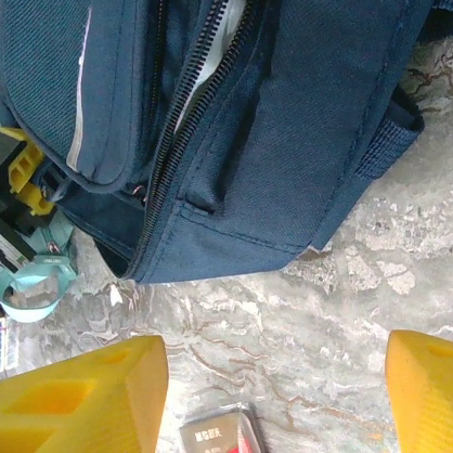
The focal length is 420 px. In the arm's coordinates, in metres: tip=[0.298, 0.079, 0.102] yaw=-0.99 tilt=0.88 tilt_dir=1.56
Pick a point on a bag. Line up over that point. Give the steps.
Bag: at (202, 81)
Going straight down, the gripper lands at: (445, 286)
Error right in the image ~ -0.036 m
Error up in the image ~ 0.069 m
Image right, in the arm's axes = (cos(yaw), sin(yaw)) = (cos(-0.99), sin(-0.99)) = (0.549, -0.836)
Image up, in the arm's axes = (-sin(yaw), cos(yaw)) = (0.836, 0.549)
Move = error right * image right + error up * image up = -0.036 * (0.549, -0.836) + 0.069 * (0.836, 0.549) = (0.038, 0.068) m
New position = tip + move = (0.298, 0.079) + (0.038, 0.068) = (0.336, 0.147) m
Distance to move = sqrt(0.038**2 + 0.068**2) = 0.078 m
Lined up before the move (within 0.02 m)? 0.078 >= 0.02, so no
